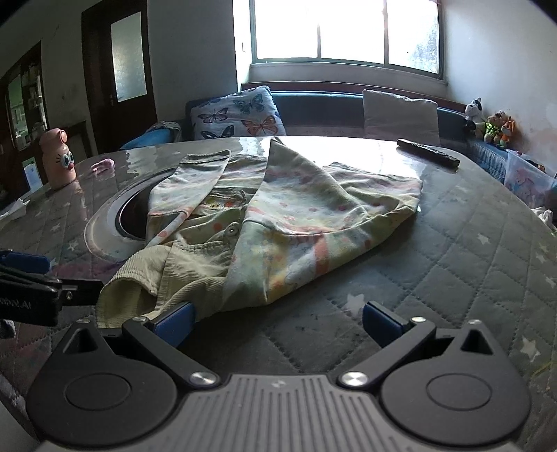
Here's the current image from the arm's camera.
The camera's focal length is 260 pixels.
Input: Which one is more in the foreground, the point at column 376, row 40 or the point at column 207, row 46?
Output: The point at column 207, row 46
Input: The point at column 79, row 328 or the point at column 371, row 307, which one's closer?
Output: The point at column 79, row 328
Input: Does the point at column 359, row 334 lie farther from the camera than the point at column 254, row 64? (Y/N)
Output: N
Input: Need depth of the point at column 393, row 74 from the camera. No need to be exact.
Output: Approx. 2.0 metres
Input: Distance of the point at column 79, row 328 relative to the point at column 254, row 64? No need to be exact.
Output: Approx. 2.8 metres
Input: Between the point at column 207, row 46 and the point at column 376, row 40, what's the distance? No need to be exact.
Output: Approx. 1.7 metres
